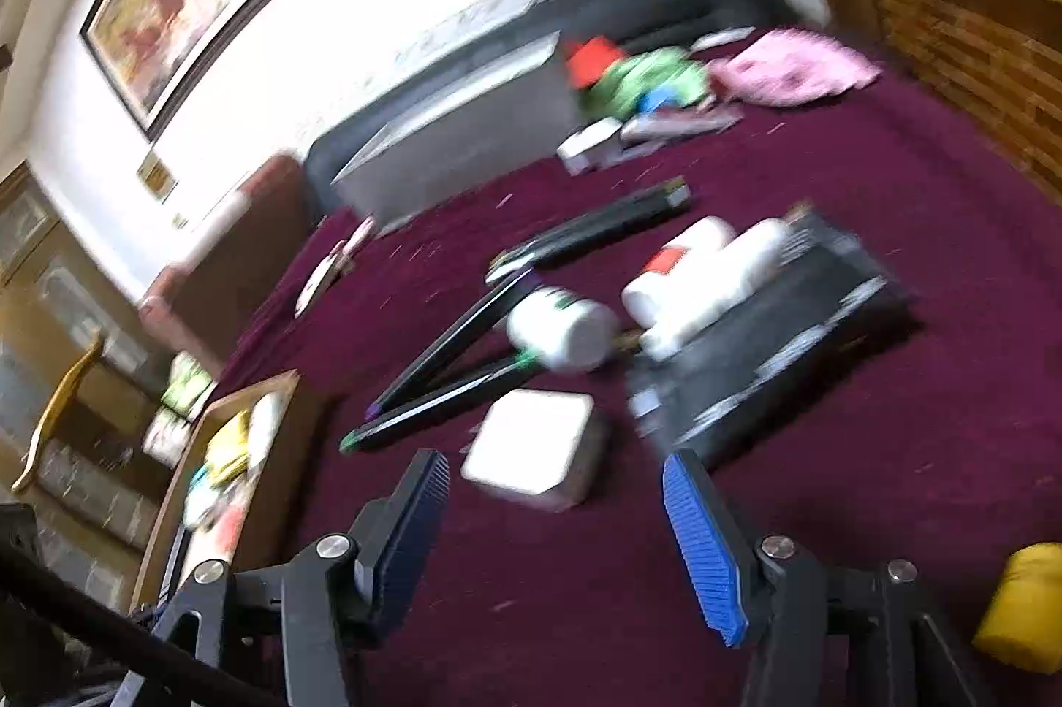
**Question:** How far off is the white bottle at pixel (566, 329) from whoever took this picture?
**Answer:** Roughly 8.3 in.

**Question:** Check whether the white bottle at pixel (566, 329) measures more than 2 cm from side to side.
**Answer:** Yes.

